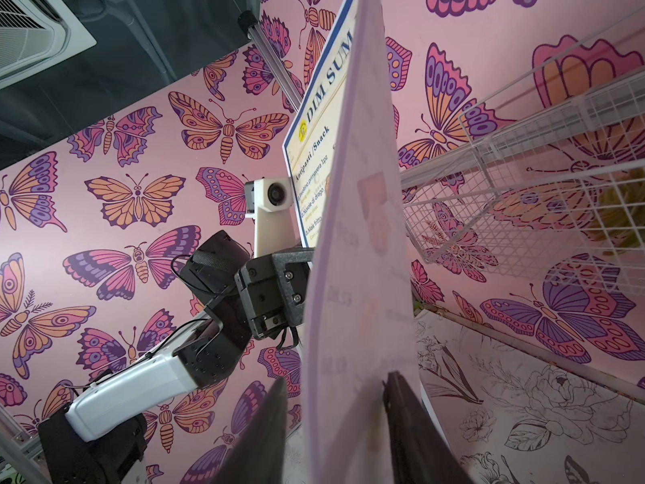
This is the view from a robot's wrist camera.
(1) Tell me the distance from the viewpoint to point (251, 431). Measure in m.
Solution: ~0.071 meters.
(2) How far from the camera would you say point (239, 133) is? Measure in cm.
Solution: ~80.8 centimeters.
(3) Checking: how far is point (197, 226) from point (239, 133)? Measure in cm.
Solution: ~27.7 centimeters.
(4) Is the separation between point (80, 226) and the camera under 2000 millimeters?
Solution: Yes.
